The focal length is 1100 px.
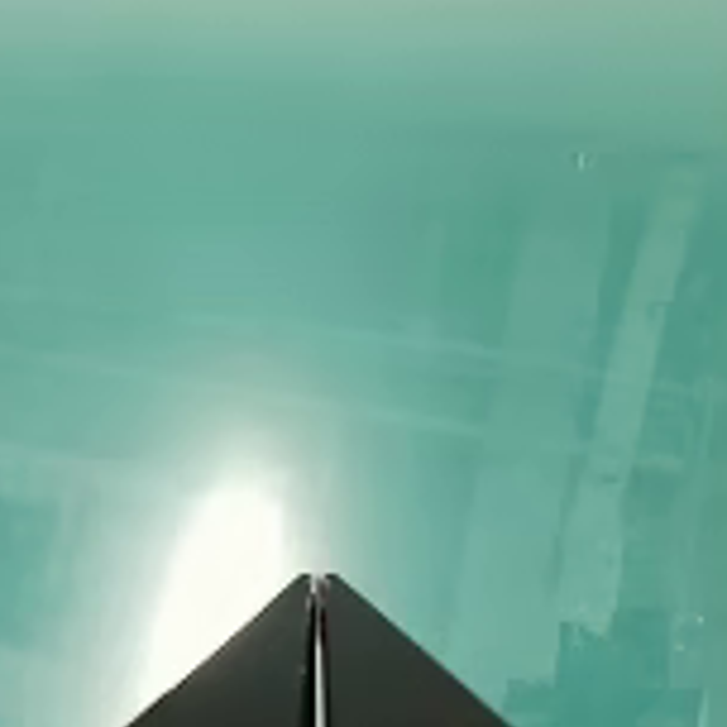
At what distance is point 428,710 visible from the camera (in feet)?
0.381

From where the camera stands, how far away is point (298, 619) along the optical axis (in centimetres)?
14.5

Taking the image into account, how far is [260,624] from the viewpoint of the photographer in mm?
143

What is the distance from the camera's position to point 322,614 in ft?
0.485

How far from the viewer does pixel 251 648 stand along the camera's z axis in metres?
0.133

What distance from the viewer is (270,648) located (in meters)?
0.134

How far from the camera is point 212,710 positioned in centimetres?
11.5

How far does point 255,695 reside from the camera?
0.392 ft

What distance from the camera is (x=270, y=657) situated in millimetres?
131
